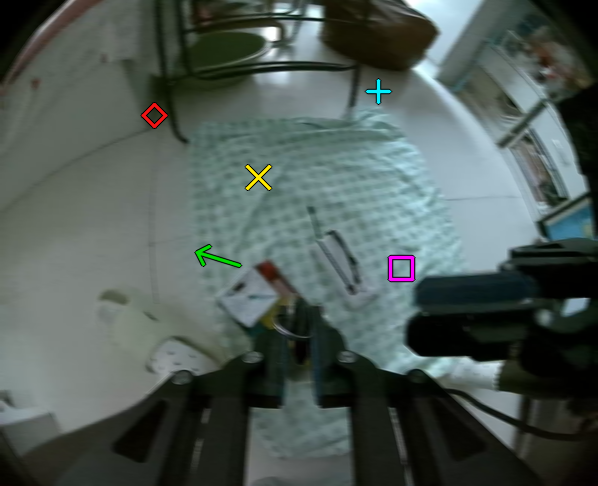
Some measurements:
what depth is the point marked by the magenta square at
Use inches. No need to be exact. 17 inches
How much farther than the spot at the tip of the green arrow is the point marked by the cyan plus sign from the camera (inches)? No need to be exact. 10 inches
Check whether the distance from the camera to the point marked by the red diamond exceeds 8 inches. yes
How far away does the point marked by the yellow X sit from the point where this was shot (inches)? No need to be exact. 17 inches
